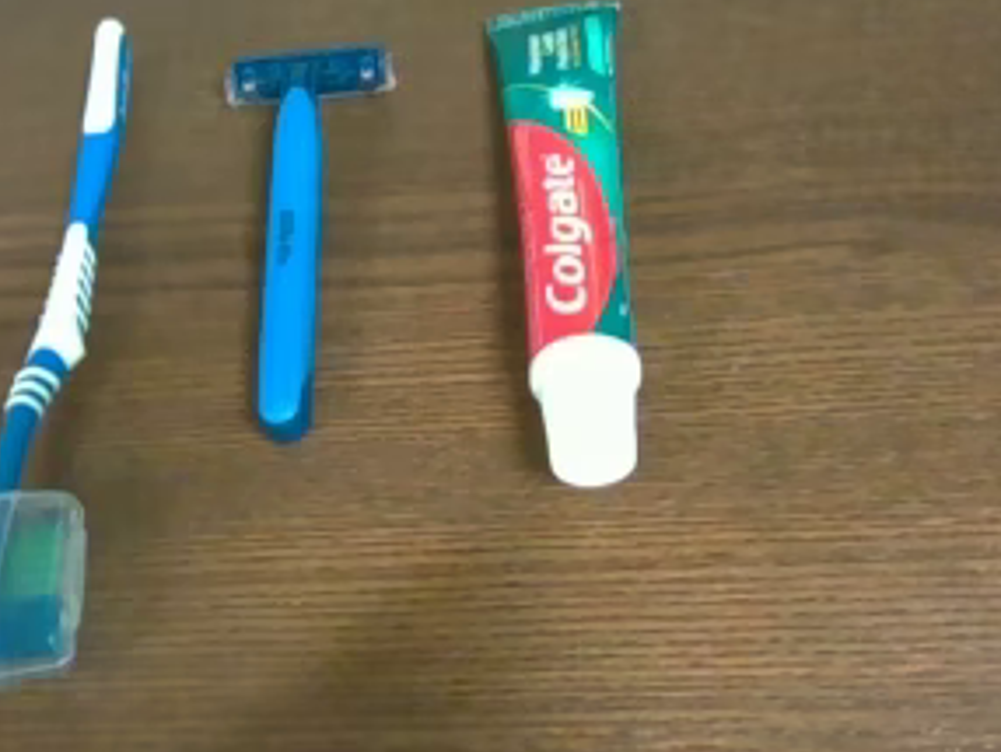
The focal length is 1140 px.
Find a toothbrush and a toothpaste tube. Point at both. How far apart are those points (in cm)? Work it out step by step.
Toothbrush: at (57, 344), depth ≈ 24.9 cm
Toothpaste tube: at (547, 47), depth ≈ 28.2 cm
Difference in the image plane ≈ 13.4 cm
Depth difference = 28.2 − 24.9 = 3.3 cm
Distance = √(difference in the image plane² + depth difference²) = √(13.4² + 3.3²) = 13.8 cm
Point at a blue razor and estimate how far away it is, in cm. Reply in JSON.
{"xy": [285, 82], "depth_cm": 29.9}
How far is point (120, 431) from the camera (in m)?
0.247
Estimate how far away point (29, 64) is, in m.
0.325
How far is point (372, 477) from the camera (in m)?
0.233
